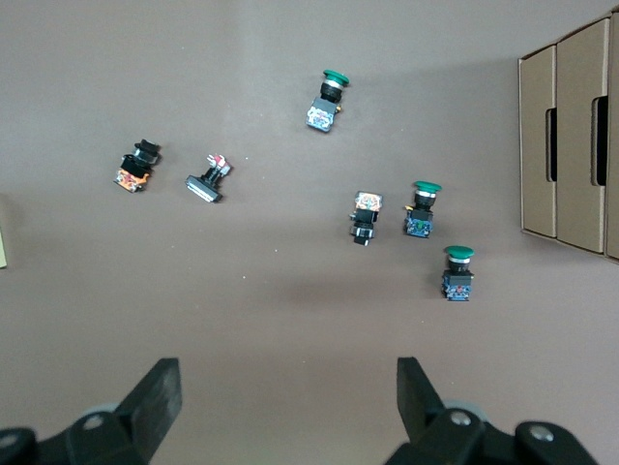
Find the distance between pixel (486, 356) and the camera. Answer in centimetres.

59.0

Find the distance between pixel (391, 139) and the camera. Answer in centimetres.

53.8

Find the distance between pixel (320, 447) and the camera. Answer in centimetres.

63.1

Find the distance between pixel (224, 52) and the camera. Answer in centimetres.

52.7

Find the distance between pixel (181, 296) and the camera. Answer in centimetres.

59.5

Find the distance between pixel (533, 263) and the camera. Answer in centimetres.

56.0

